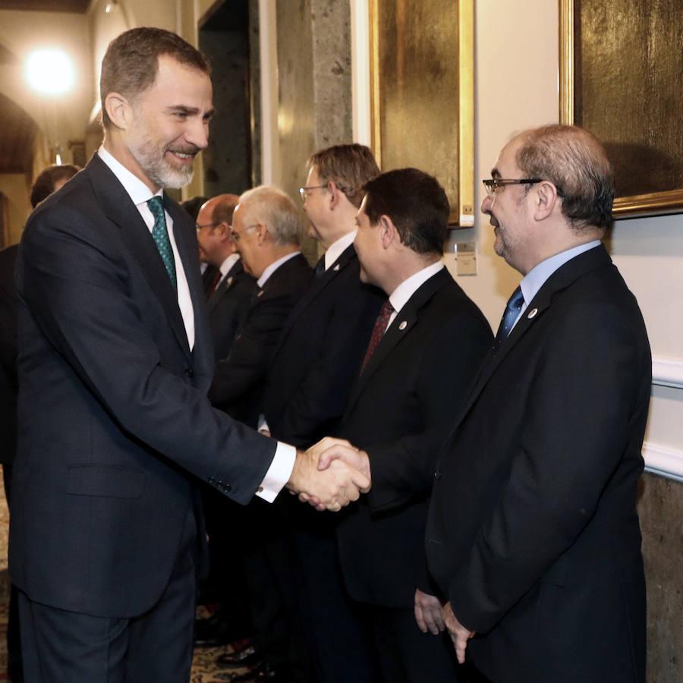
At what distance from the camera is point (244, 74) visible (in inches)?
332

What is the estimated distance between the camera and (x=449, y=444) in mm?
2250

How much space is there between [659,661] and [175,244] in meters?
1.78

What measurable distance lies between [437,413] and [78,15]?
39.0ft

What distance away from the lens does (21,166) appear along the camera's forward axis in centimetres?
1608

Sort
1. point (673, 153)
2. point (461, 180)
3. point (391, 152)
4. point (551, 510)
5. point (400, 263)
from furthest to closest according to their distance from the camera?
point (391, 152) > point (461, 180) > point (400, 263) > point (673, 153) > point (551, 510)

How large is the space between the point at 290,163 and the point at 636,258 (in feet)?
10.5

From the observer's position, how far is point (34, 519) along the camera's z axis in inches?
89.1

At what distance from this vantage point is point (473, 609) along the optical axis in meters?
2.02

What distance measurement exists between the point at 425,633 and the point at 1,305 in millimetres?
2172

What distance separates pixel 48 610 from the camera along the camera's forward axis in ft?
7.45

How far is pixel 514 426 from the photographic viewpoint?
2.04m

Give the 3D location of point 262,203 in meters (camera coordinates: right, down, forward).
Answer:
(-0.37, -0.65, 4.37)

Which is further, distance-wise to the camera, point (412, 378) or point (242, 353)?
point (242, 353)

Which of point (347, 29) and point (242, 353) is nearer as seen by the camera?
point (242, 353)

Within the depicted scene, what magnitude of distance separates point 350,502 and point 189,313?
2.40 feet

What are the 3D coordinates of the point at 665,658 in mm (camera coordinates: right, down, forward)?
(880, 859, 2516)

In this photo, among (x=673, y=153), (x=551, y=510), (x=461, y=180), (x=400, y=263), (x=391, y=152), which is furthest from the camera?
(x=391, y=152)

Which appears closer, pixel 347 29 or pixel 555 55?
pixel 555 55

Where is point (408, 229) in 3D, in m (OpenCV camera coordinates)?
(0.21, -0.35, 2.87)

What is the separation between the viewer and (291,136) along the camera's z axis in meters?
5.49

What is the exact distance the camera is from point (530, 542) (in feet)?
6.36

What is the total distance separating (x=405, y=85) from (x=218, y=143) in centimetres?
449
